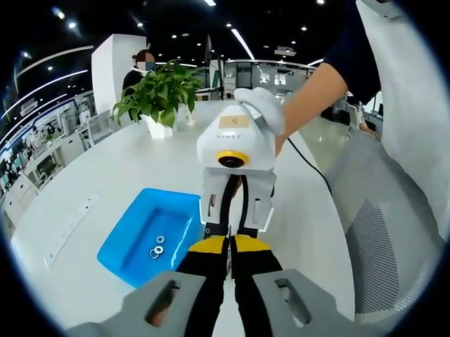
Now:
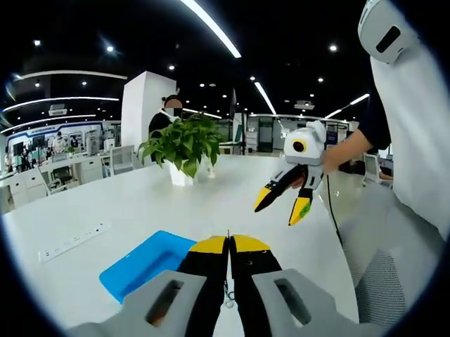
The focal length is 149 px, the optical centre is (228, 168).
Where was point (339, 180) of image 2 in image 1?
[322, 127]
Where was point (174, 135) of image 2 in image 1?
[148, 88]
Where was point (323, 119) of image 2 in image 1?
[305, 66]
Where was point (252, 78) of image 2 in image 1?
[229, 25]
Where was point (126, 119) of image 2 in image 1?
[97, 87]
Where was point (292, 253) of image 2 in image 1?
[280, 196]
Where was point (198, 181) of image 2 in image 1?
[177, 130]
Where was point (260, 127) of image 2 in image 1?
[238, 72]
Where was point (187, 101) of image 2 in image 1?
[159, 54]
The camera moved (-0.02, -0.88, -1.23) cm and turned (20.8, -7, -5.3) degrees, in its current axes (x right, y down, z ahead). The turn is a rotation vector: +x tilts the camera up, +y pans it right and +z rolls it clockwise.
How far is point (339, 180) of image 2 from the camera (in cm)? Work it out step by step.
Same point in image 1: (322, 127)
Lens distortion: too large to triangulate
Estimated depth ~ 341.2 cm
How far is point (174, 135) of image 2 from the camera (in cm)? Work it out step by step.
Same point in image 1: (148, 88)
Lens distortion: too large to triangulate
Estimated depth ~ 58.8 cm
